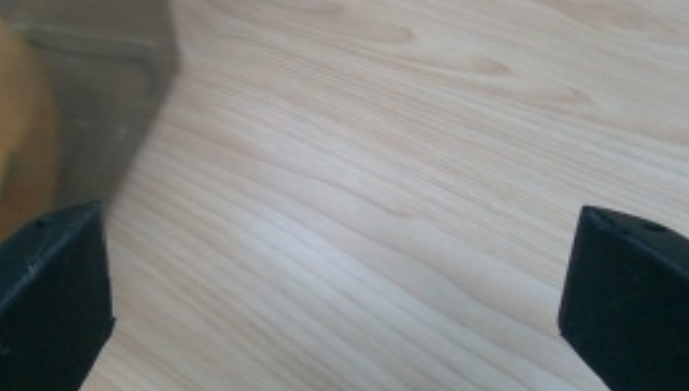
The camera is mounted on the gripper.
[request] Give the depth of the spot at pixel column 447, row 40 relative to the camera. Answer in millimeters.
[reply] Depth: 291 millimeters.
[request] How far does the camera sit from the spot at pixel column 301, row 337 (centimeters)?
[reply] Its depth is about 21 centimeters.
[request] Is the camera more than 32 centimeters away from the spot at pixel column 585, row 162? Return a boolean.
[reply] False
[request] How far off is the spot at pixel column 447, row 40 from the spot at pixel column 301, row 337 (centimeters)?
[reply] Around 17 centimeters.
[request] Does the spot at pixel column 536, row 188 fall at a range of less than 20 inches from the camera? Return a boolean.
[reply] True
